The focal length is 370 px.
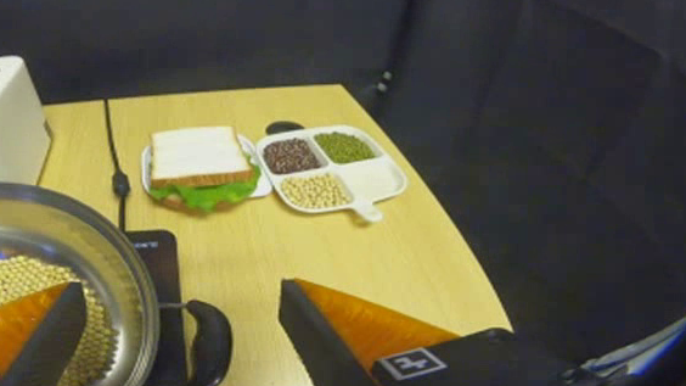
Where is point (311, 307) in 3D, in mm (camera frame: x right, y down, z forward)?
(-8, 46, 128)

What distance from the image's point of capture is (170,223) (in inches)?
11.83

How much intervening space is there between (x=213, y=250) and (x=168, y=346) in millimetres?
111

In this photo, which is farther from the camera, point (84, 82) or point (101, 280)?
point (84, 82)

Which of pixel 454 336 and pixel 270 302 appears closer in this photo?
pixel 454 336

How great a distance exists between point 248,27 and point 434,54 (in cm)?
46.6

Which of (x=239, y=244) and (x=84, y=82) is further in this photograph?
(x=84, y=82)

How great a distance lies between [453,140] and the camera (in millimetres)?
914

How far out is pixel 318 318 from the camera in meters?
0.12

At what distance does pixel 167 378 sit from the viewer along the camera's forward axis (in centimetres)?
18.7

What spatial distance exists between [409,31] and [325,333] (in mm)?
869

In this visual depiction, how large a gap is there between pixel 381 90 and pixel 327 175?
1.953ft

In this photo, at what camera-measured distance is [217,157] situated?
320mm

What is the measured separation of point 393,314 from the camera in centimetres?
12.6

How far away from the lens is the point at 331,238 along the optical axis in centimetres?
34.8

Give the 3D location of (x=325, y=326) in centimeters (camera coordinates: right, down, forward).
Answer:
(-0.2, 4.9, 11.5)

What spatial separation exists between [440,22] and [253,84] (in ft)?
1.62

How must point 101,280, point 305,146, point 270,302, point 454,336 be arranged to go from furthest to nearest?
point 305,146 > point 270,302 > point 101,280 > point 454,336

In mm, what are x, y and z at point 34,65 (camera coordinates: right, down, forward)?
(-513, -260, 433)

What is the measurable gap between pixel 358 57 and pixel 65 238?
745mm

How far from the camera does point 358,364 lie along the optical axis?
0.09 m

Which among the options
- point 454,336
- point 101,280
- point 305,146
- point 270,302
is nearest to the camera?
point 454,336

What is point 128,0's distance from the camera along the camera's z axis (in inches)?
17.62
